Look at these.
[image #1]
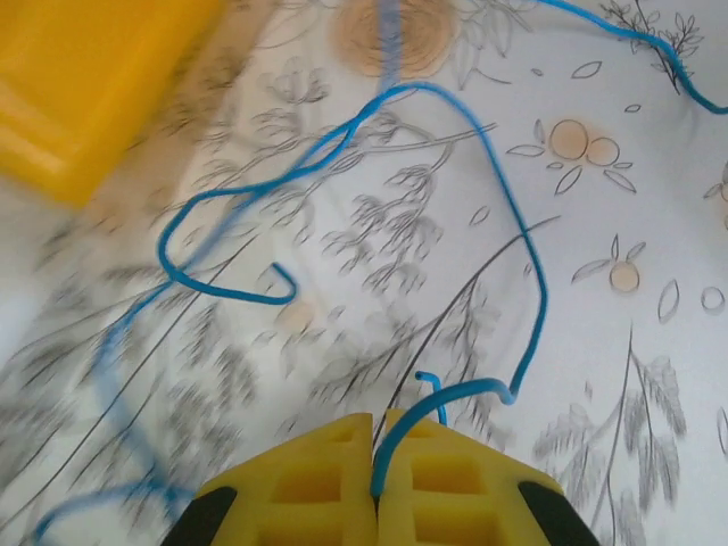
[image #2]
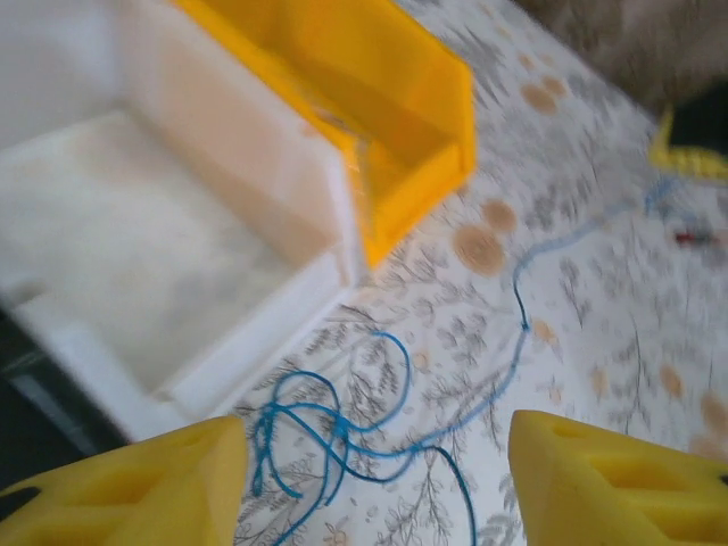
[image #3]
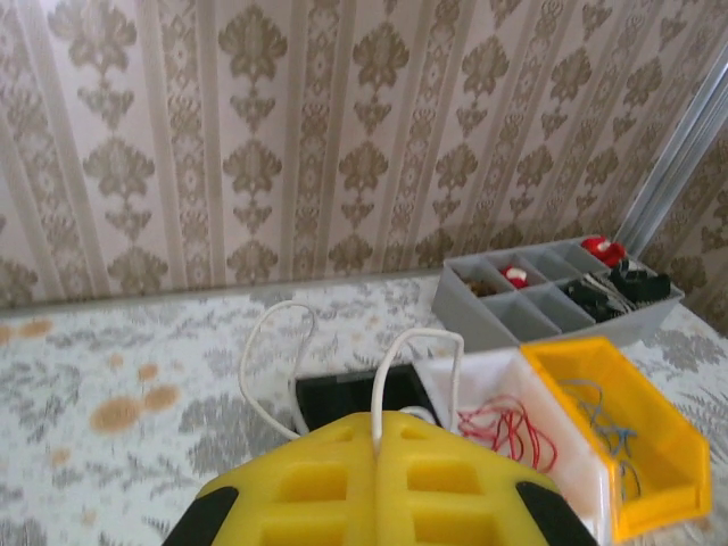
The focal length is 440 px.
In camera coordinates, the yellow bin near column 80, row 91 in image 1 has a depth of 96 mm.
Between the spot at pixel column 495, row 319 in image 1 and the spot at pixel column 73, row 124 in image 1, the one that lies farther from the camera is the spot at pixel column 495, row 319 in image 1.
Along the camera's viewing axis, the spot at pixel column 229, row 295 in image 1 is 124 mm out.
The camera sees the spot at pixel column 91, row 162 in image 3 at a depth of 460 mm.
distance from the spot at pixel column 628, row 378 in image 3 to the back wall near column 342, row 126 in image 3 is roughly 424 mm
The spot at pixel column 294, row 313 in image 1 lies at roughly 121 mm from the camera.
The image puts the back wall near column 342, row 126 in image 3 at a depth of 533 mm.
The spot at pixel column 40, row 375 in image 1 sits 122 mm from the camera.
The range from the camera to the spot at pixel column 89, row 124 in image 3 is 439 mm.
